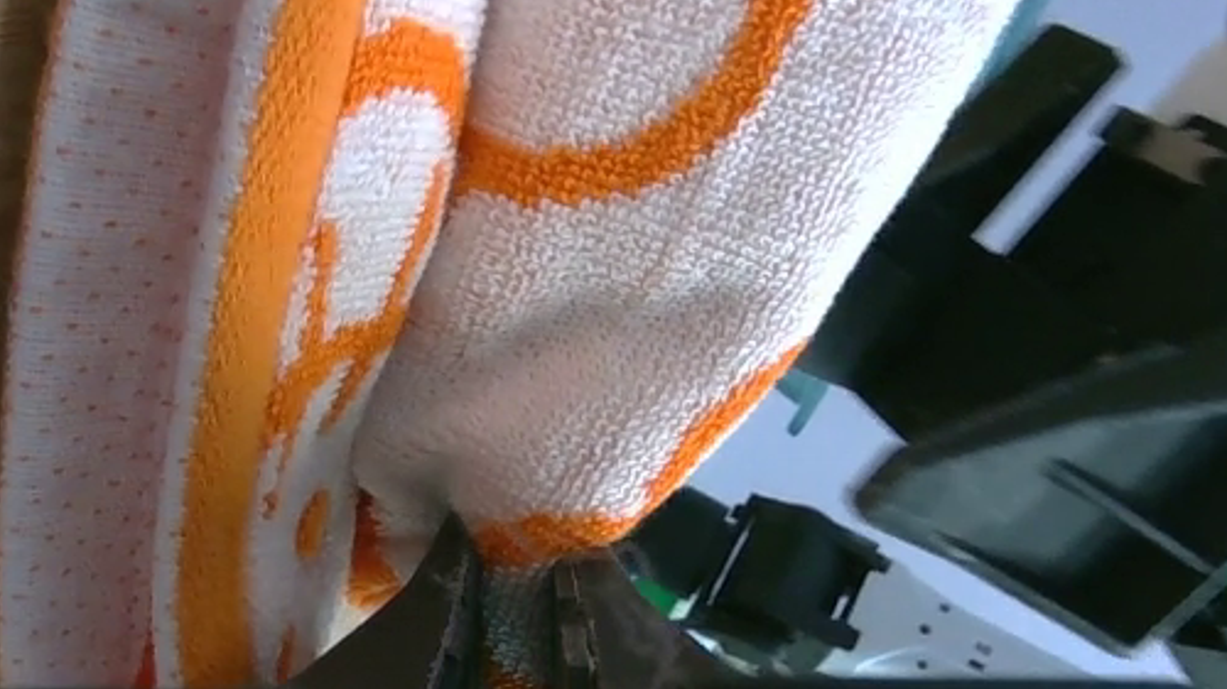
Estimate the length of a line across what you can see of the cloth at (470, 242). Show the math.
Real span ≈ 8.8 cm
Edge pixels: (29, 190), (841, 286)
Span in the image = √((841 − 29)² + (286 − 190)²) = 818 px
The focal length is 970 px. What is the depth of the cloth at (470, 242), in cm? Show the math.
Distance = focal length × real span ÷ span in the image = 970 × 8.8 ÷ 818 = 10.4 cm
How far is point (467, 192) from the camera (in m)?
0.12
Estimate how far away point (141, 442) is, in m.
0.09
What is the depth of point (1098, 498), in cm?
18.1
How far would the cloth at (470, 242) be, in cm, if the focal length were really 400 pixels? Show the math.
Distance = focal length × real span ÷ span in the image = 400 × 8.8 ÷ 818 = 4.3 cm
